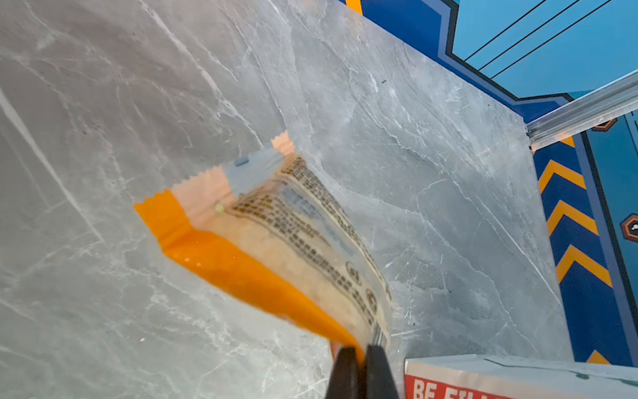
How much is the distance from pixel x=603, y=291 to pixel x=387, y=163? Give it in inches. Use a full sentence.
The segment joining pixel x=603, y=291 and pixel x=387, y=163 has a length of 18.2 in.
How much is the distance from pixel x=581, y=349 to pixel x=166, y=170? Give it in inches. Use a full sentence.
The segment joining pixel x=581, y=349 and pixel x=166, y=170 has a length of 26.7 in.
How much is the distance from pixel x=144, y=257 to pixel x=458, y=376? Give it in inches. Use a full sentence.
The segment joining pixel x=144, y=257 and pixel x=458, y=376 has a length of 9.9 in.
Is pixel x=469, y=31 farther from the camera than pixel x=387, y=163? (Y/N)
Y
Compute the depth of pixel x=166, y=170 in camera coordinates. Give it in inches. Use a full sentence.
Looking through the camera, pixel x=166, y=170 is about 10.7 in away.
